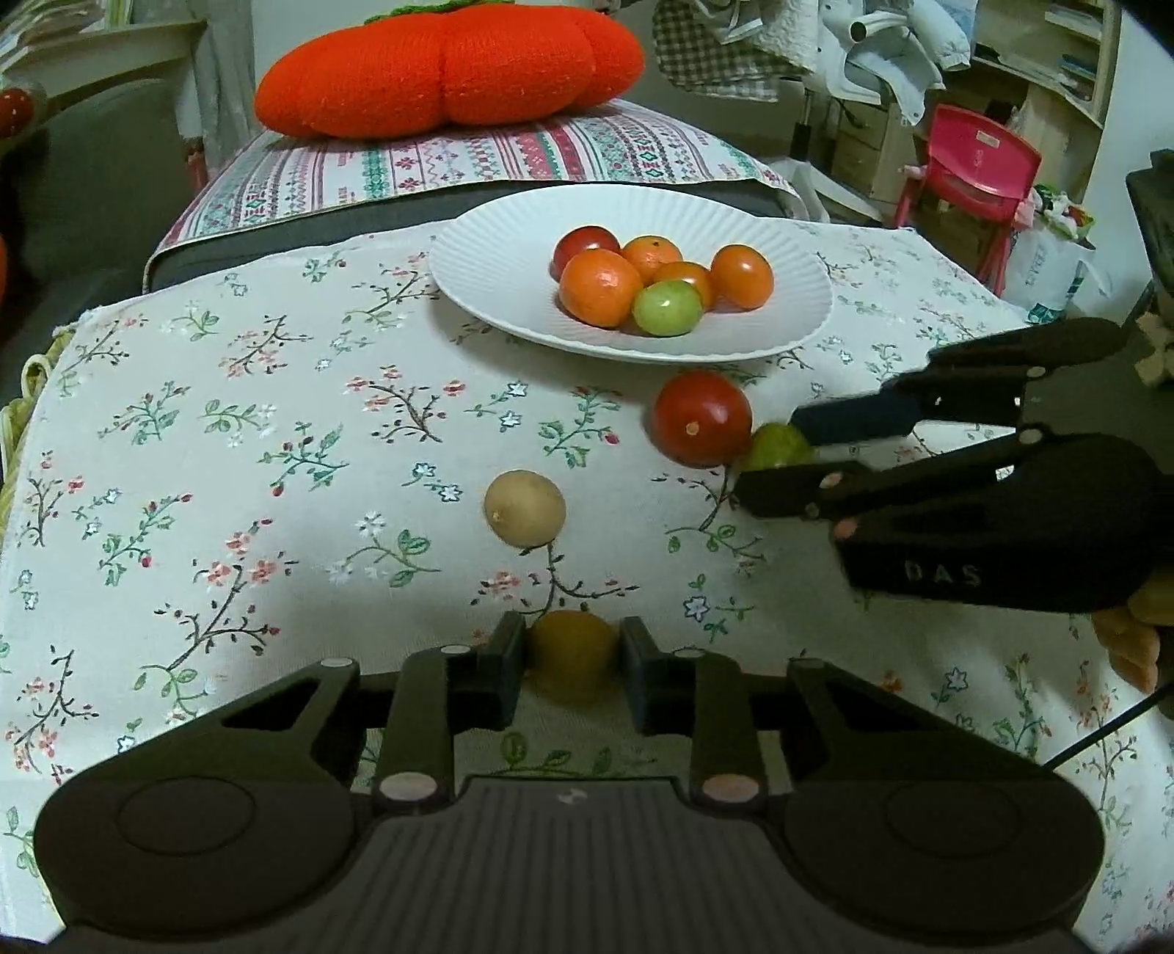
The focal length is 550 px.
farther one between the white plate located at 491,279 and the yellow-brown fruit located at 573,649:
The white plate.
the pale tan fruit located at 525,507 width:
2.9 centimetres.
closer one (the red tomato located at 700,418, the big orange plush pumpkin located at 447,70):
The red tomato.
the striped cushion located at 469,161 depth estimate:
34.6 centimetres.
